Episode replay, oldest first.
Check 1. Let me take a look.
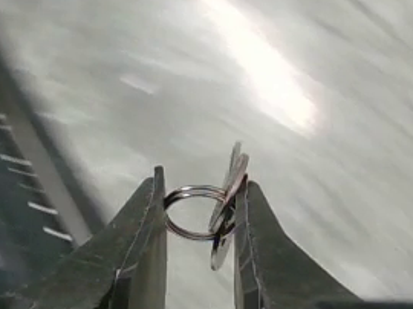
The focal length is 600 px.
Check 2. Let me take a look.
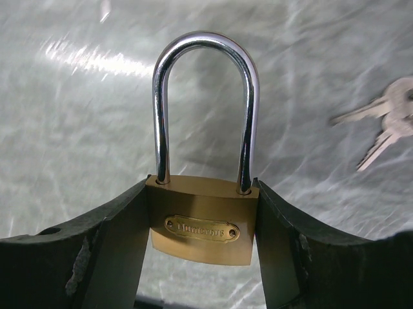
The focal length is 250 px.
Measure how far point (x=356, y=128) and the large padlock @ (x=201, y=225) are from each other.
10.0 cm
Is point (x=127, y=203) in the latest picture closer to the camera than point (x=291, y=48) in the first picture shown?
yep
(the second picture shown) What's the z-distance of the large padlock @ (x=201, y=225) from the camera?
12.0 cm
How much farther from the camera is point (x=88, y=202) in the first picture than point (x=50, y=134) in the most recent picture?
22.3 cm
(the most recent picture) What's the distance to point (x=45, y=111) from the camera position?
16.5 cm
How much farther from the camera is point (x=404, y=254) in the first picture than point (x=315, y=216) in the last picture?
11.6 cm
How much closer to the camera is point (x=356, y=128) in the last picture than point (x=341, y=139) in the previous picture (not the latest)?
17.0 cm
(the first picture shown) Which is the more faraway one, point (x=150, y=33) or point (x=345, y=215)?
point (x=150, y=33)
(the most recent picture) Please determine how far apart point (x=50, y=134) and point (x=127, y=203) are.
11.3 cm
